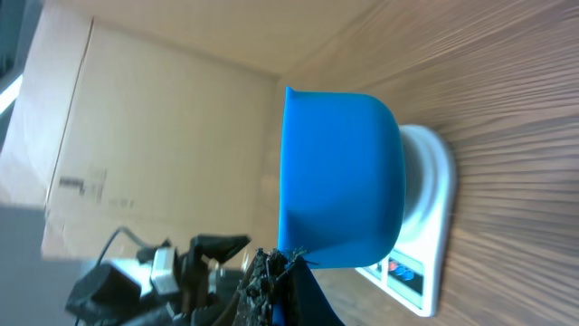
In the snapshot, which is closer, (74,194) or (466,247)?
(466,247)

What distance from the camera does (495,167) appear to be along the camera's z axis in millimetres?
292

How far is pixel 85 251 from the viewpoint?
901mm

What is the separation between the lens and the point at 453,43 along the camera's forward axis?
14.41 inches

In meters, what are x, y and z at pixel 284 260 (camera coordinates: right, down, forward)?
(-0.001, 0.029, 0.086)

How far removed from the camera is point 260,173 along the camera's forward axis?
1131mm

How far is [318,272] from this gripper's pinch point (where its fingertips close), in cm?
52.9

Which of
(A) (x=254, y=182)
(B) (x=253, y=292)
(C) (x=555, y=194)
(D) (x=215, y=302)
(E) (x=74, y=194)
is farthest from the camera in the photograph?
(A) (x=254, y=182)

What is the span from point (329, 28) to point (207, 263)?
0.57 meters

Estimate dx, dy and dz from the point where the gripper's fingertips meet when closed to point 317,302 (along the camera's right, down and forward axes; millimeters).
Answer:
(7, -5, -32)

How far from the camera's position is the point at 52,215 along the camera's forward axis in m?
0.85

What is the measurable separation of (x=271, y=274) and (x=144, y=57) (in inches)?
39.97

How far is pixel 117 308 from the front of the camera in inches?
14.80

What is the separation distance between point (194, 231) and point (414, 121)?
2.840 feet

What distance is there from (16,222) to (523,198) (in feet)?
6.46

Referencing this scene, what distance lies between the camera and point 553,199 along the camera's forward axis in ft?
0.80

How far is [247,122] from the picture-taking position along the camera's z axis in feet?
3.61

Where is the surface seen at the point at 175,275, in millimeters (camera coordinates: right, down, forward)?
(-139, 142, 364)

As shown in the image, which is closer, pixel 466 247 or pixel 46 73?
pixel 466 247

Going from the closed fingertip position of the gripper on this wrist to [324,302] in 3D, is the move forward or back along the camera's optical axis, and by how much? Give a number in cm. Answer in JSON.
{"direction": "back", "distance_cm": 3.2}

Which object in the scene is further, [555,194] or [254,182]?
[254,182]

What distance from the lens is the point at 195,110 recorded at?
1.01 meters

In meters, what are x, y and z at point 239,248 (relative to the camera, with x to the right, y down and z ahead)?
(-0.074, 0.135, 0.453)

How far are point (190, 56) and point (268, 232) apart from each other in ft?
2.08

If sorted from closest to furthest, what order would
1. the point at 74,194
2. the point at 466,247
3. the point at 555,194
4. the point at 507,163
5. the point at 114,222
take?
the point at 555,194 → the point at 507,163 → the point at 466,247 → the point at 74,194 → the point at 114,222

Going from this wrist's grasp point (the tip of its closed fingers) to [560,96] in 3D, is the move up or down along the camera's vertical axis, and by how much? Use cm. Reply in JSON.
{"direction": "up", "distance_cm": 9.1}

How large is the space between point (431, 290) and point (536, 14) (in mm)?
296
